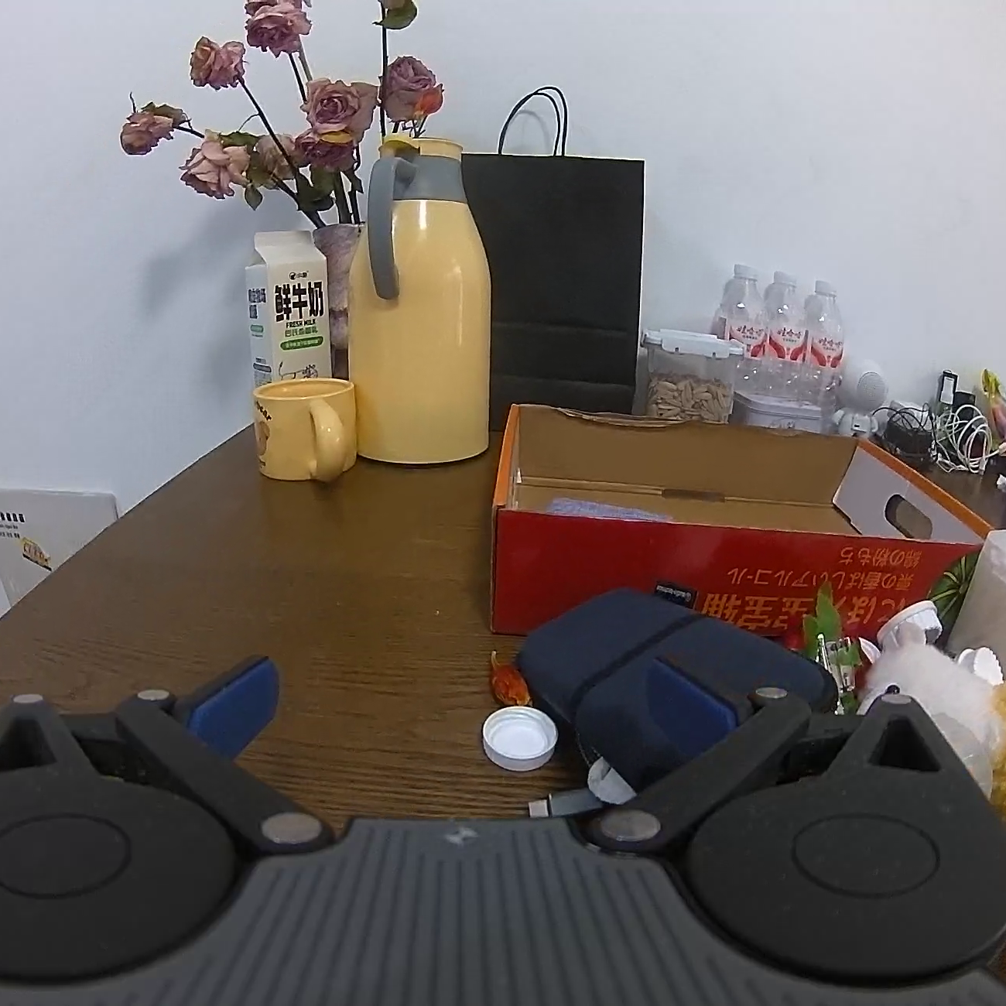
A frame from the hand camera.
Given the yellow mug and the white bottle cap at pixel (x=518, y=738), the object that is smaller in reality is the white bottle cap.
the on-screen vertical direction for getting the yellow mug to the white bottle cap at pixel (x=518, y=738) is down
In distance from the camera, the small orange-red scrap compared with the yellow mug is closer.
If the robot picked up the white bottle cap at pixel (x=518, y=738), it would carry it to the milk carton at pixel (x=290, y=309) by moving it to the left in the frame.
